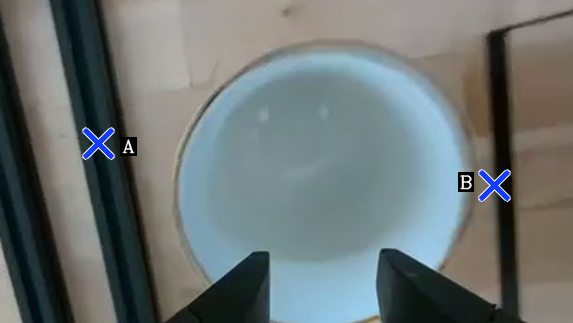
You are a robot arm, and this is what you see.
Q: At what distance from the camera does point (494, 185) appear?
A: 0.274 meters
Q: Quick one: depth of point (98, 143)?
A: 0.256 meters
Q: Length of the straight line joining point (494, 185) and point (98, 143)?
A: 0.237 meters
